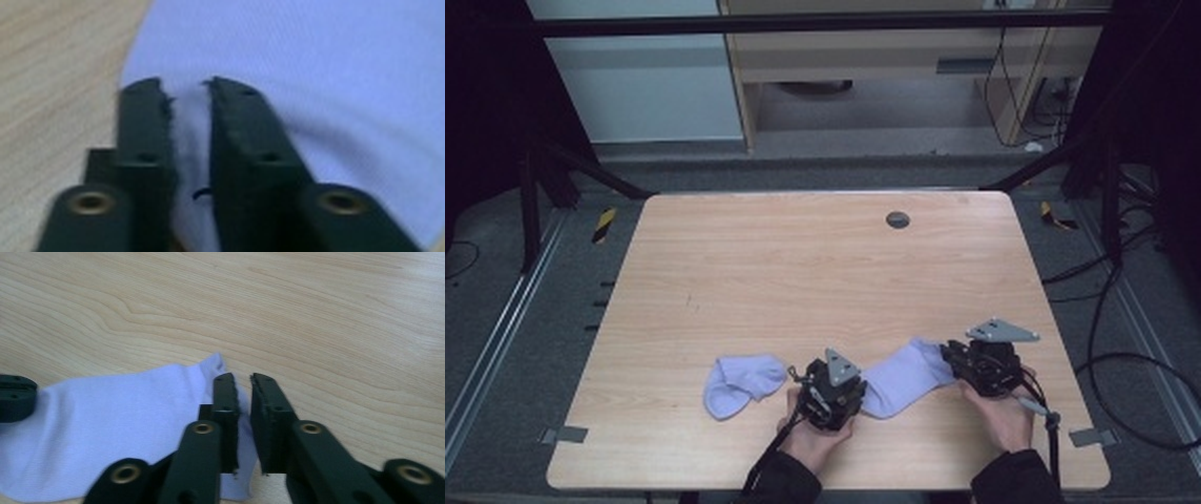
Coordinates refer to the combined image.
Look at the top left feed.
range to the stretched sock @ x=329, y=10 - 14.7cm
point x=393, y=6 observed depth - 15.3cm
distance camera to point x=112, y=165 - 7.6cm
